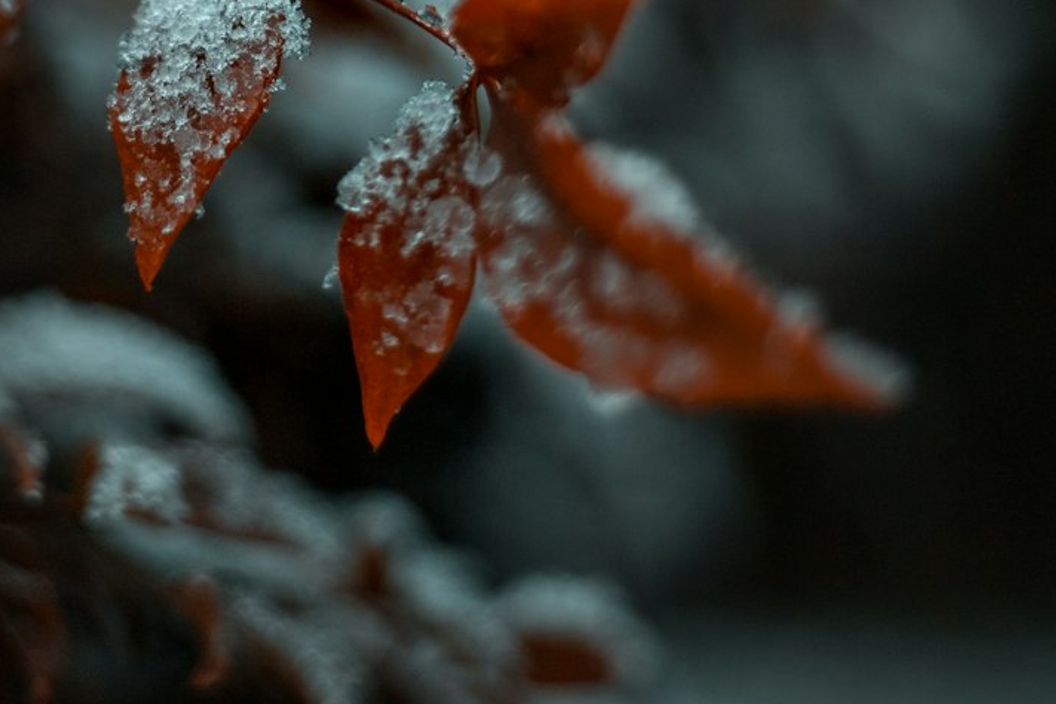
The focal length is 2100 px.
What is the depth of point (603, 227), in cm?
19.9
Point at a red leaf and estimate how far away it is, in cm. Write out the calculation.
Pixel: (645, 285)
Edges: (489, 187), (877, 406)
Size in the image = sqrt((877 - 489)^2 + (406 - 187)^2) = 446 px
True size: about 4.2 cm
Depth = focal length * true size / size in the image = 2100 * 4.2 / 446 = 19.8 cm
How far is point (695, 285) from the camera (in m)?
0.201
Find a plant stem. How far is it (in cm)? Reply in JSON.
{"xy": [388, 5], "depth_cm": 18.5}
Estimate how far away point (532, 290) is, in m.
0.192
